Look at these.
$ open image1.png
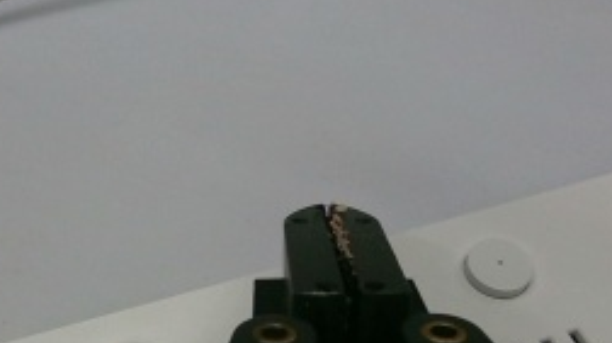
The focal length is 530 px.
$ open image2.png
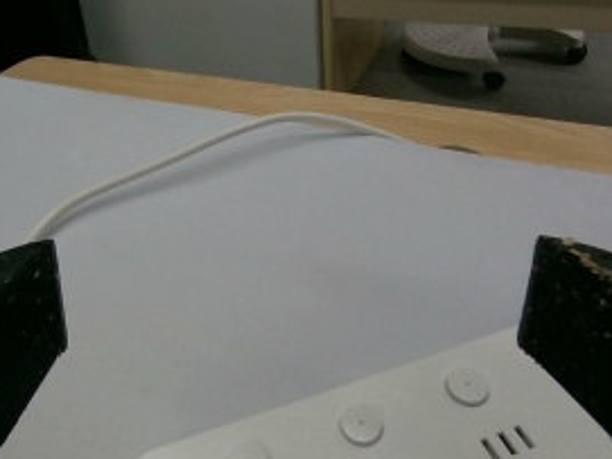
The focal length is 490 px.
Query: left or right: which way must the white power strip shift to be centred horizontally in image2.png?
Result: left
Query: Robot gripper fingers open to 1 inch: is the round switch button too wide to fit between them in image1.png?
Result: no
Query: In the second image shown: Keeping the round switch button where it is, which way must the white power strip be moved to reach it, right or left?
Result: left
